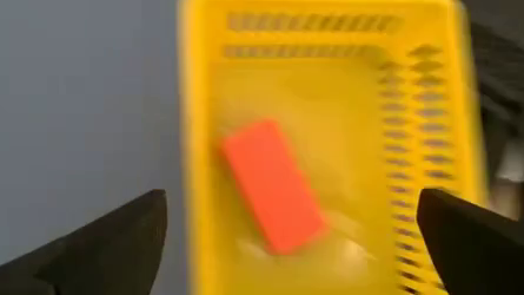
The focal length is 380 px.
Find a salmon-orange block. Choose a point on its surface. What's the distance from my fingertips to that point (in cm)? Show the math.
Where the fingertips would meet: at (292, 203), depth ≈ 10.9 cm
Salmon-orange block: at (272, 188), depth ≈ 16.4 cm
Ahead = object depth - fingertip depth = 16.4 - 10.9 = 5.5 cm
Right of the fingertips ≈ -0.3 cm
Down from the fingertips ≈ 0.3 cm
Straight-line distance = √(ahead² + right² + down²) = √(5.5² + (-0.3)² + 0.3²) = 5.5 cm
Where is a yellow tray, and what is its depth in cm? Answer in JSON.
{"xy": [432, 161], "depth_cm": 17.6}
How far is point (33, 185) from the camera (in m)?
0.173
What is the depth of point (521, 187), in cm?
22.2
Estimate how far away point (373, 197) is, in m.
0.202
